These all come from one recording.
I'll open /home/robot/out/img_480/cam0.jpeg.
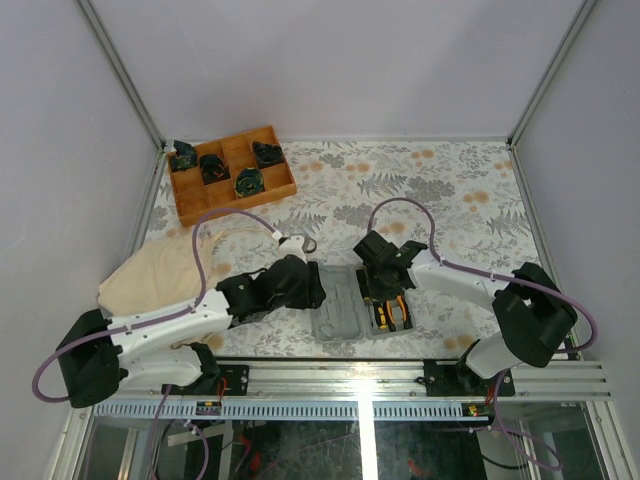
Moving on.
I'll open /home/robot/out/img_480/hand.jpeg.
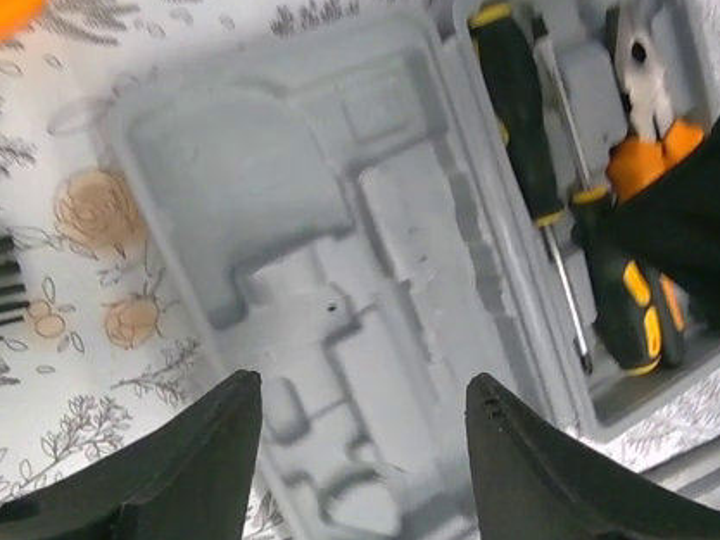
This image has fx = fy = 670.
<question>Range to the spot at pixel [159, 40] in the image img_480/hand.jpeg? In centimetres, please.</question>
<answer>23.2 cm.</answer>
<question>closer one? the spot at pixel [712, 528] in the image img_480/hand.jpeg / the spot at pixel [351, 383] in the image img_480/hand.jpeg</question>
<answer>The spot at pixel [712, 528] in the image img_480/hand.jpeg.</answer>
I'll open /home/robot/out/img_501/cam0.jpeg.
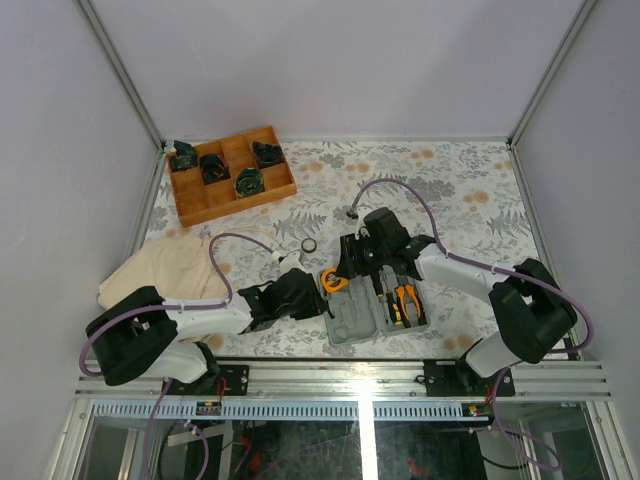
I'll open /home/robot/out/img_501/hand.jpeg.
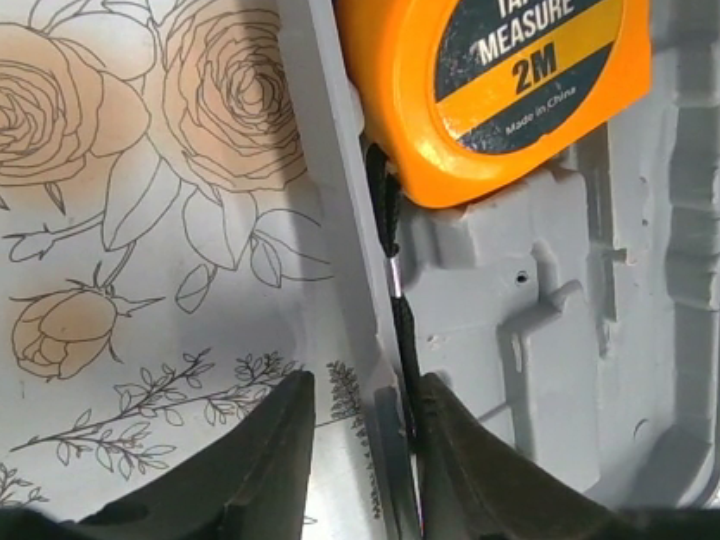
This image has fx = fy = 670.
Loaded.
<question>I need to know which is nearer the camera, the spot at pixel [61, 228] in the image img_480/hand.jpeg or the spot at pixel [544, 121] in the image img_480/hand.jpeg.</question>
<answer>The spot at pixel [61, 228] in the image img_480/hand.jpeg.</answer>
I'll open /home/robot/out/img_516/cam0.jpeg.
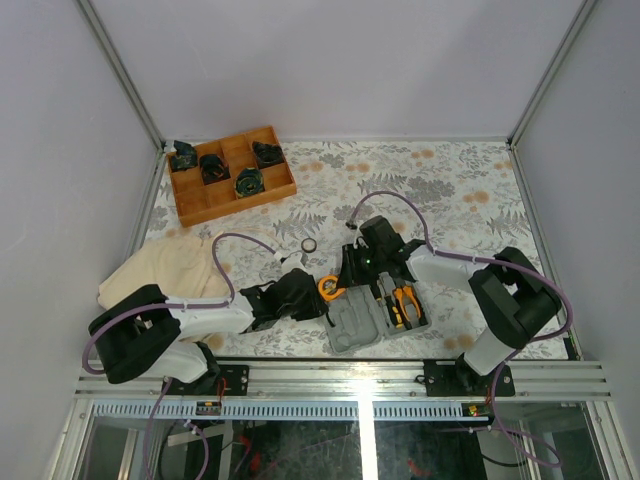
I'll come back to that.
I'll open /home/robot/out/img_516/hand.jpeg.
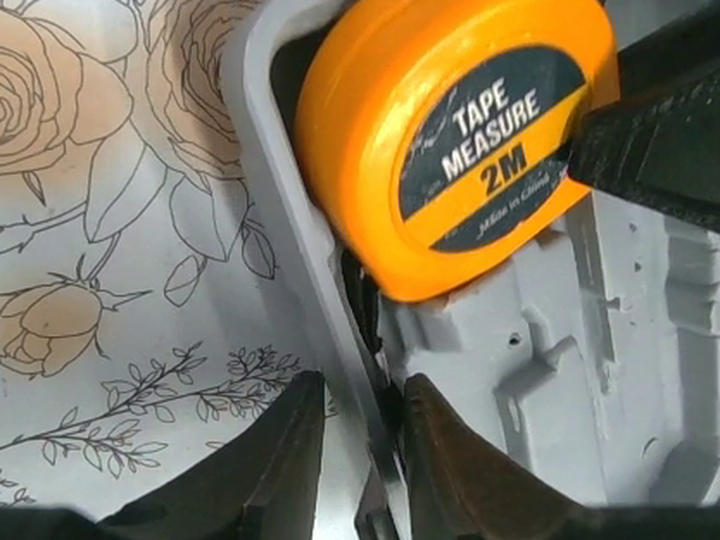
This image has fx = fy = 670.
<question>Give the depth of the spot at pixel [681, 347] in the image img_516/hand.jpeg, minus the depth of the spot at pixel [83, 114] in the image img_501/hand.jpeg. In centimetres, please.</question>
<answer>8.9 cm.</answer>
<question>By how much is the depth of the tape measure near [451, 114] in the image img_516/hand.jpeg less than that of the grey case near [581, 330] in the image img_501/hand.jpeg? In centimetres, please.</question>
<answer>6.6 cm.</answer>
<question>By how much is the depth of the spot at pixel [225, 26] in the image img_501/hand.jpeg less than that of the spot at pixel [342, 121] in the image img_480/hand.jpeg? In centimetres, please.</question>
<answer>12.8 cm.</answer>
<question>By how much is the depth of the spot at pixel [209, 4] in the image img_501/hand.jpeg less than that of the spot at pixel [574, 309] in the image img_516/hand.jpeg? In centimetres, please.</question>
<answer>4.1 cm.</answer>
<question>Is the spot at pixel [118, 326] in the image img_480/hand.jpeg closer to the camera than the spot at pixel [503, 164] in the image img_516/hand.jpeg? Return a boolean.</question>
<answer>False</answer>
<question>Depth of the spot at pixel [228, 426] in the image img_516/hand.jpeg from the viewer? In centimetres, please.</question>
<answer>14.2 cm.</answer>
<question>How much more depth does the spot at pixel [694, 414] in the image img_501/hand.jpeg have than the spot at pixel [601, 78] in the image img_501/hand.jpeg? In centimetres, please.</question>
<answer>8.6 cm.</answer>
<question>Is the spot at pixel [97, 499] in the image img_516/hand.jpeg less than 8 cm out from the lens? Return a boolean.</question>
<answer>False</answer>
